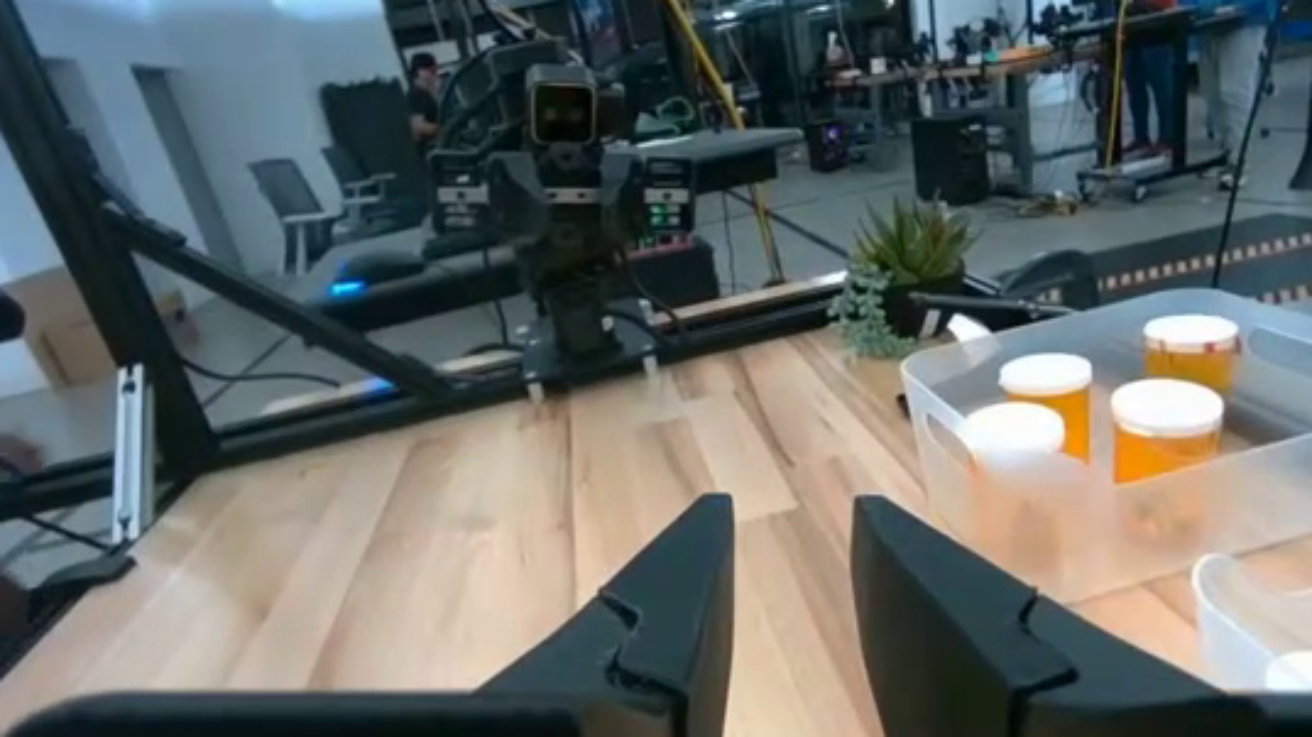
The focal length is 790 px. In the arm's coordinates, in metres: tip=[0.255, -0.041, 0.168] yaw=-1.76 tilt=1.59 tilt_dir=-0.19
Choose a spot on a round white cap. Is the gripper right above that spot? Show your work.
Round white cap: pixel (1039, 373)
Going straight down, the gripper lands: below the image
Offset right in the image ≈ 0.135 m
Offset up in the image ≈ 0.299 m
Image right, in the arm's axes = (cos(yaw), sin(yaw)) = (cos(-1.76), sin(-1.76)) = (-0.188, -0.982)
Image up, in the arm's axes = (-sin(yaw), cos(yaw)) = (0.982, -0.188)
Move = offset right · image right + offset up · image up = 0.135 · (-0.188, -0.982) + 0.299 · (0.982, -0.188) = (0.268, -0.189) m
New position = tip + move = (0.255, -0.041) + (0.268, -0.189) = (0.523, -0.230) m
Length of the move = √(0.268² + (-0.189)²) = 0.328 m
Lined up (within 0.02 m)? 0.328 ≥ 0.02, so no
